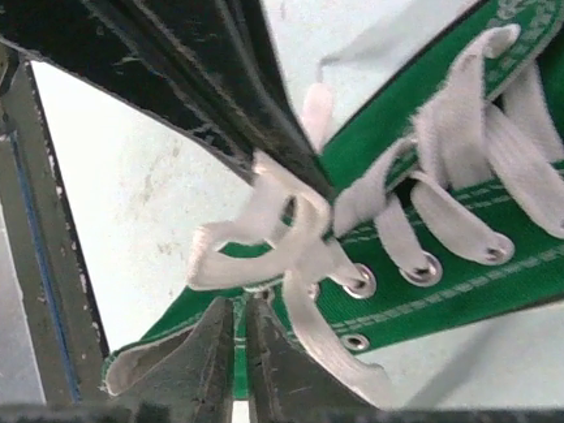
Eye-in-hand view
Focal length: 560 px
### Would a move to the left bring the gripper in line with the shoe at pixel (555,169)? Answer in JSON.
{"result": false}

